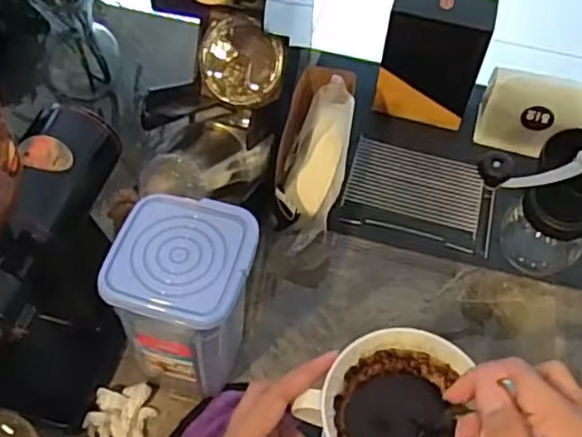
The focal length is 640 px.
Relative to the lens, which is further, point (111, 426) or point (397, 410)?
point (111, 426)

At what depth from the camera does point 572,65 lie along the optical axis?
1.98 meters

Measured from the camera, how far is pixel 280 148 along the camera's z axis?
0.71m

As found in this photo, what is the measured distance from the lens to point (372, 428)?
43.9cm

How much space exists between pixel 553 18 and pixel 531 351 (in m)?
2.22

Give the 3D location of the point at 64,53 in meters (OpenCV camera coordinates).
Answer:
(-0.280, -0.204, 0.798)

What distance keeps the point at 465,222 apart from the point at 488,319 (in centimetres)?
11.2

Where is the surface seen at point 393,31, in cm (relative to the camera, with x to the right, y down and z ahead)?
(11.9, -21.7, 74.6)

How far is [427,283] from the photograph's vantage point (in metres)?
0.71

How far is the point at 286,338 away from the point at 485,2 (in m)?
0.44

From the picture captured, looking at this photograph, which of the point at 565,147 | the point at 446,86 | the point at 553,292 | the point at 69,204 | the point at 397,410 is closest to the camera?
the point at 397,410

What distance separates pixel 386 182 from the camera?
740 millimetres

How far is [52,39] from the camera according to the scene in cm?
78.2

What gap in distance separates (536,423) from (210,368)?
0.31 m

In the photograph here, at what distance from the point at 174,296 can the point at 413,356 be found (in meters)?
0.18

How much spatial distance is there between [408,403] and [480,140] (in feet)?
1.54

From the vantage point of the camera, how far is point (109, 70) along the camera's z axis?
84.0cm

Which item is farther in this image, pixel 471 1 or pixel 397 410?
pixel 471 1

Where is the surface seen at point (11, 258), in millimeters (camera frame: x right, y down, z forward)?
(-211, 30, 488)

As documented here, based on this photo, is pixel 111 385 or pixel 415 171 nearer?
pixel 111 385

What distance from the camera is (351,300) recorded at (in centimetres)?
69.7

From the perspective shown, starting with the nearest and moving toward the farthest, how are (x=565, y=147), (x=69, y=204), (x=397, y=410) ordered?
(x=397, y=410) → (x=69, y=204) → (x=565, y=147)

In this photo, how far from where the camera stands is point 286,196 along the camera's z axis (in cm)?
70.0
